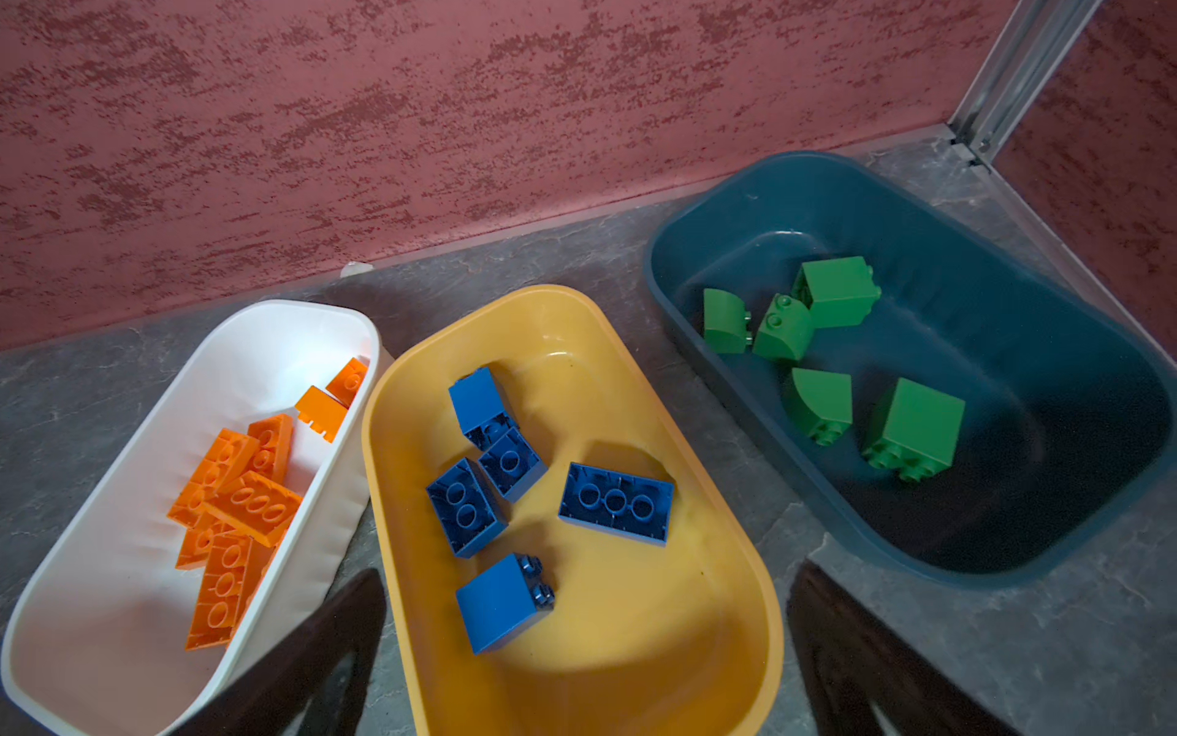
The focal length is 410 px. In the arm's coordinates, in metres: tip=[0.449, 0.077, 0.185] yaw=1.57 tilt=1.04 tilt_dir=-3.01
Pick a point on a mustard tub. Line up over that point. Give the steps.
Mustard tub: at (636, 636)
Where the gripper would land: (644, 618)
Offset right in the picture ≈ -0.006 m
Offset up in the picture ≈ -0.009 m
Picture right, in the arm's axes = (cos(yaw), sin(yaw)) = (cos(1.57), sin(1.57)) = (0.001, 1.000)
Picture up, in the arm's axes = (-sin(yaw), cos(yaw)) = (-1.000, 0.001)
Move = offset right × picture right + offset up × picture up = -0.006 × (0.001, 1.000) + (-0.009) × (-1.000, 0.001) = (0.009, -0.006) m
Goal = tip + move = (0.449, 0.077) + (0.009, -0.006) = (0.458, 0.071) m
Distance to move = √(0.009² + (-0.006)²) = 0.011 m
Lined up before moving (within 0.02 m)? 0.011 < 0.02, so yes
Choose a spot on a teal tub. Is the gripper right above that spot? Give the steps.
Teal tub: at (1050, 394)
Where the gripper would land: (644, 618)
Offset right in the picture ≈ 0.234 m
Offset up in the picture ≈ 0.095 m
Picture right, in the arm's axes = (cos(yaw), sin(yaw)) = (cos(1.57), sin(1.57)) = (0.001, 1.000)
Picture up, in the arm's axes = (-sin(yaw), cos(yaw)) = (-1.000, 0.001)
Move = offset right × picture right + offset up × picture up = 0.234 × (0.001, 1.000) + 0.095 × (-1.000, 0.001) = (-0.095, 0.234) m
Goal = tip + move = (0.449, 0.077) + (-0.095, 0.234) = (0.354, 0.311) m
Distance to move = √((-0.095)² + 0.234²) = 0.253 m
Lined up (within 0.02 m)? 0.253 ≥ 0.02, so no
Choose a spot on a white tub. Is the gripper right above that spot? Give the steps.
White tub: at (115, 509)
Where the gripper would land: (644, 618)
Offset right in the picture ≈ -0.342 m
Offset up in the picture ≈ 0.061 m
Picture right, in the arm's axes = (cos(yaw), sin(yaw)) = (cos(1.57), sin(1.57)) = (0.001, 1.000)
Picture up, in the arm's axes = (-sin(yaw), cos(yaw)) = (-1.000, 0.001)
Move = offset right × picture right + offset up × picture up = -0.342 × (0.001, 1.000) + 0.061 × (-1.000, 0.001) = (-0.061, -0.342) m
Goal = tip + move = (0.449, 0.077) + (-0.061, -0.342) = (0.388, -0.265) m
Distance to move = √((-0.061)² + (-0.342)²) = 0.347 m
Lined up (within 0.02 m)? 0.347 ≥ 0.02, so no
